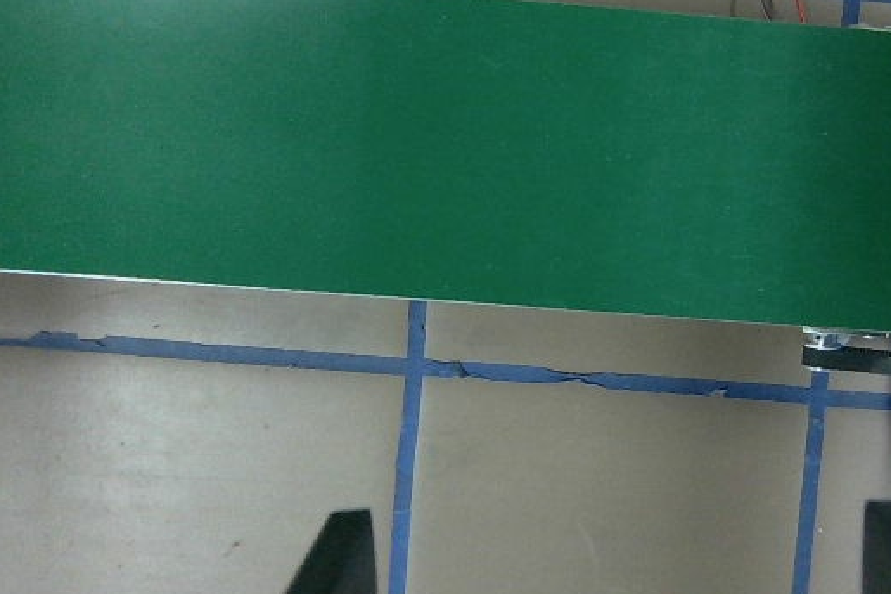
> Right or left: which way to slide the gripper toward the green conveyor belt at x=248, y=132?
Left.
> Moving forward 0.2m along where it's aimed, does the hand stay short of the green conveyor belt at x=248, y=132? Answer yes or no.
Yes.
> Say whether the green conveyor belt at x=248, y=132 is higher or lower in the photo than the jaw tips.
Higher.
